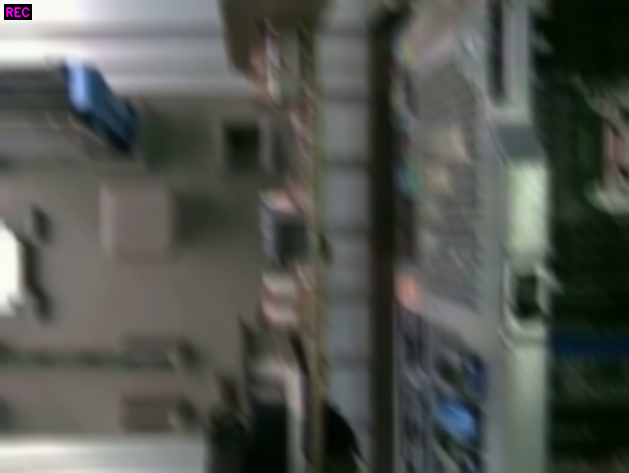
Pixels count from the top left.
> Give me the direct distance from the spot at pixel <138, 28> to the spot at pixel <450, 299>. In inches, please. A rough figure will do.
Close to 9in.
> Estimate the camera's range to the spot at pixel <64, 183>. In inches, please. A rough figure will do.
15in from the camera.
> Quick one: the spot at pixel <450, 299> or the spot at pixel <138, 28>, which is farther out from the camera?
That would be the spot at pixel <138, 28>.
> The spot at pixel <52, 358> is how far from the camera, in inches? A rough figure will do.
Looks like 15in.
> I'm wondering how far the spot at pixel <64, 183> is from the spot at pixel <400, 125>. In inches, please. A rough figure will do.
They're about 8in apart.
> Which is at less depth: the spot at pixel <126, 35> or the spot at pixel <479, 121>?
Pretty sure it's the spot at pixel <479, 121>.
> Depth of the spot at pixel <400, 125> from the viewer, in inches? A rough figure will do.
Around 15in.
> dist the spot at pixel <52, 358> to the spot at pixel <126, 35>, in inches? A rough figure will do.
Just about 8in.
